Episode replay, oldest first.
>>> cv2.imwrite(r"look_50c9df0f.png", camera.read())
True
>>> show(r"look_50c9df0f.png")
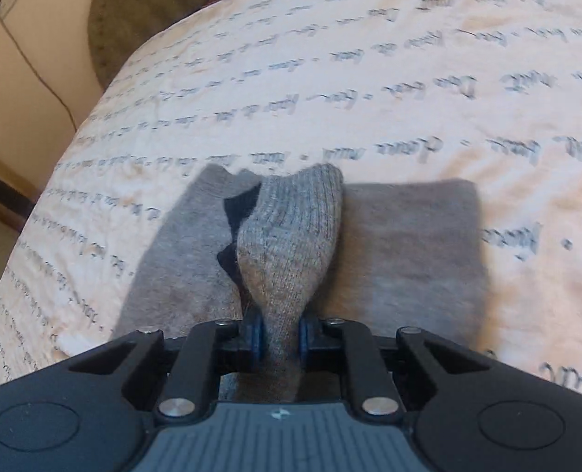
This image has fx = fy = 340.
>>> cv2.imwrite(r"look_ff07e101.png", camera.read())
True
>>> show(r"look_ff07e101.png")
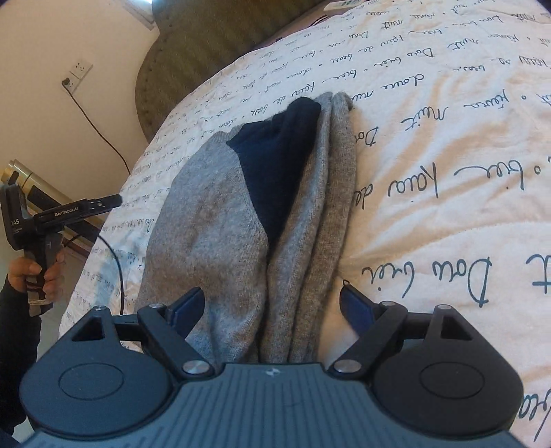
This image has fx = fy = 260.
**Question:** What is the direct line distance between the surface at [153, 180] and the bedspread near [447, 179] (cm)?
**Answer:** 57.4cm.

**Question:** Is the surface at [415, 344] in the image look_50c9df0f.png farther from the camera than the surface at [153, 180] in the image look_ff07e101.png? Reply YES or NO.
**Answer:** NO.

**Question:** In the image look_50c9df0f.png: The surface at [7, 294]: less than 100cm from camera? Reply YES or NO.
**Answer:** YES.

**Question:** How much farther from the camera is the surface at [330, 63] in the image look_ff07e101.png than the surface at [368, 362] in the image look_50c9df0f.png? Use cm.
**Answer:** 25.2cm.

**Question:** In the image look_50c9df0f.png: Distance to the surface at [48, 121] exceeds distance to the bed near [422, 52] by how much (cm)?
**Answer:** 66.2cm.

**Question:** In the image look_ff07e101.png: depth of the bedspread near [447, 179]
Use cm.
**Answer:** 13.8cm.

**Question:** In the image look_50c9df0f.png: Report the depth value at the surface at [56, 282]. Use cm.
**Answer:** 42.8cm.

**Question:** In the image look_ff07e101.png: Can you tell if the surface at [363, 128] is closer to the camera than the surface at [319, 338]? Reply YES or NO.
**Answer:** NO.

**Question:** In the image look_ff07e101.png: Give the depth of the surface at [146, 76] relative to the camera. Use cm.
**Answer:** 87.3cm.

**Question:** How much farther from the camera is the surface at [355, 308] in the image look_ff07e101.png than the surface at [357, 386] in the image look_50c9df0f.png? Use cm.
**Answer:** 4.6cm.

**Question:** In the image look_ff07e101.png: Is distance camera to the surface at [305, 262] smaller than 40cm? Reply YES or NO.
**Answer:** YES.

